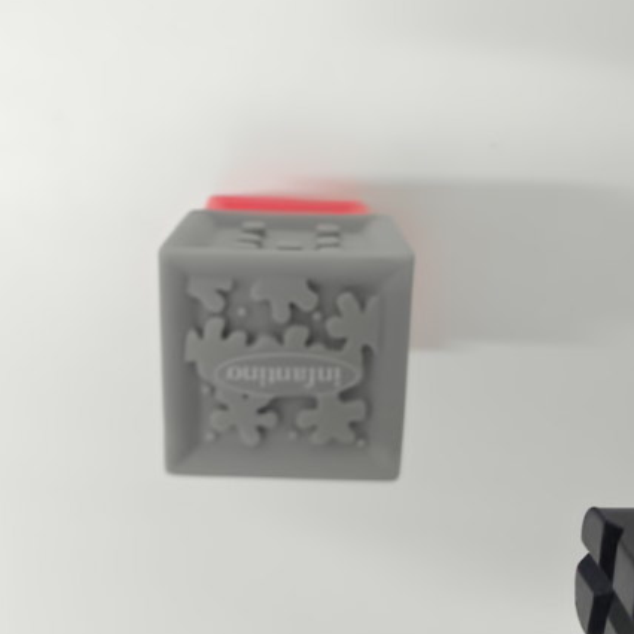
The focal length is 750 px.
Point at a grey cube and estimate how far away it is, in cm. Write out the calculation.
Position in the image: (286, 307)
Endpoints: (162, 341), (407, 348)
Span in pixels = sqrt((407 - 162)^2 + (348 - 341)^2) = 245 px
True span: about 5.4 cm
Distance = focal length * true span / span in pixels = 750 * 5.4 / 245 = 16.5 cm
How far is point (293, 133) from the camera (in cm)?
25.6
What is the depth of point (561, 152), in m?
0.258
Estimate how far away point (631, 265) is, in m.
0.269
